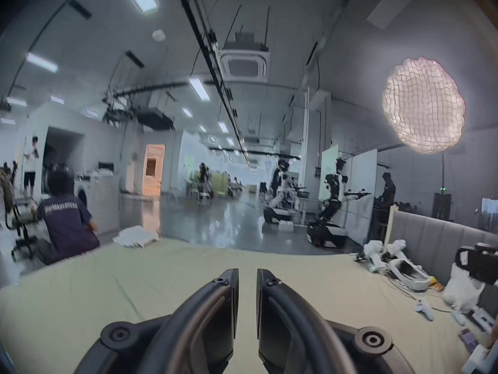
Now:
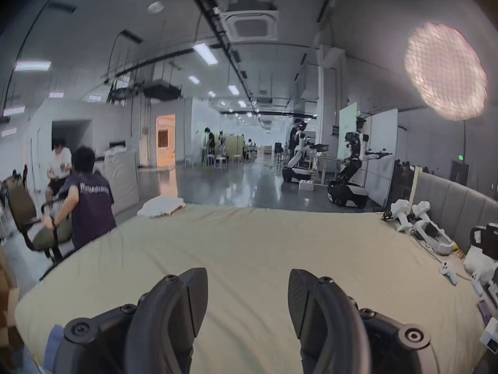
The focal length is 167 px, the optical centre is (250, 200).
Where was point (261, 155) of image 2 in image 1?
[245, 193]
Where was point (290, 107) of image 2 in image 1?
[276, 148]
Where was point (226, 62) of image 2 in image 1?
[218, 99]
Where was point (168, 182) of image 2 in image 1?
[151, 212]
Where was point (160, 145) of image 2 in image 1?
[147, 173]
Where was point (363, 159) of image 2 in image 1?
[343, 200]
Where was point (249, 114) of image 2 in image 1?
[236, 152]
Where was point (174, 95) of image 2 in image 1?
[166, 126]
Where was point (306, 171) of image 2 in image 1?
[287, 211]
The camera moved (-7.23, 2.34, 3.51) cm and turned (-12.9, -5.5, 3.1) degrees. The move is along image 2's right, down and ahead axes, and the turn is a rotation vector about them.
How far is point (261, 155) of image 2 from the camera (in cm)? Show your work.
Same point in image 1: (245, 193)
Lens distortion: small
Corrected for the turn = (245, 193) rotated by (12.9, 5.5, -3.1) degrees = (260, 154)
Shift in x = 260 − 261 = -1 px, too small to triangulate
Estimated depth ≈ 639.7 cm
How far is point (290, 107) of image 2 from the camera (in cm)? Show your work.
Same point in image 1: (276, 148)
Lens distortion: too large to triangulate
Estimated depth ≈ 645.8 cm
